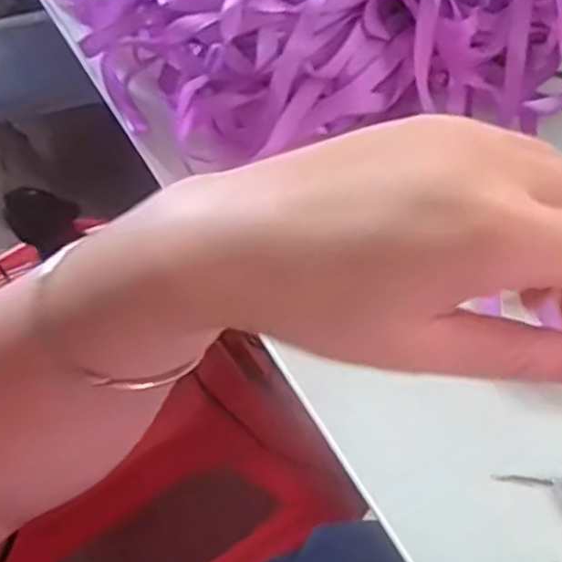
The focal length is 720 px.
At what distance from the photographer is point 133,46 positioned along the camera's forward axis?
0.440 meters

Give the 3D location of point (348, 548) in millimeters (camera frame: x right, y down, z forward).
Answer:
(40, 158, 411)

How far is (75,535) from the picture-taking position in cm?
65.0

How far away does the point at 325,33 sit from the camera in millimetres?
391

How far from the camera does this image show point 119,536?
1.039 metres

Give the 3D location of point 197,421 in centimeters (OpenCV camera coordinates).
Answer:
(-6.6, 12.2, 63.0)

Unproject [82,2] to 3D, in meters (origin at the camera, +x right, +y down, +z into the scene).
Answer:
(-0.109, -0.160, 0.488)

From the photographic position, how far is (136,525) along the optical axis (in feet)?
3.418

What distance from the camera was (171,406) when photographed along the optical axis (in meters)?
0.611

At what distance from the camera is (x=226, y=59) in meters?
0.399

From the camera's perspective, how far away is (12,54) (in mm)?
912

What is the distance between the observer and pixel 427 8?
374 millimetres
